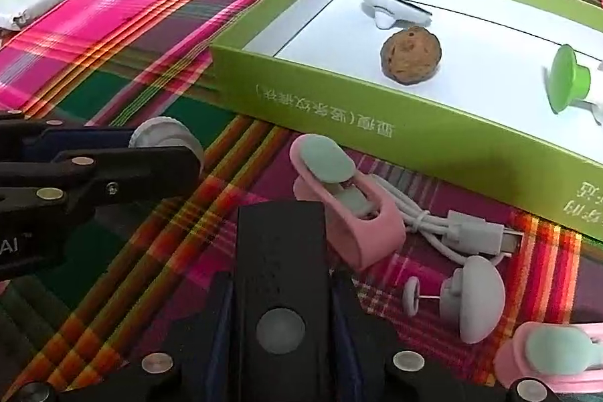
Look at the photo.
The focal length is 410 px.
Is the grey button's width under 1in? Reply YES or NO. YES.
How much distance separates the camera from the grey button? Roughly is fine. Approximately 4in.
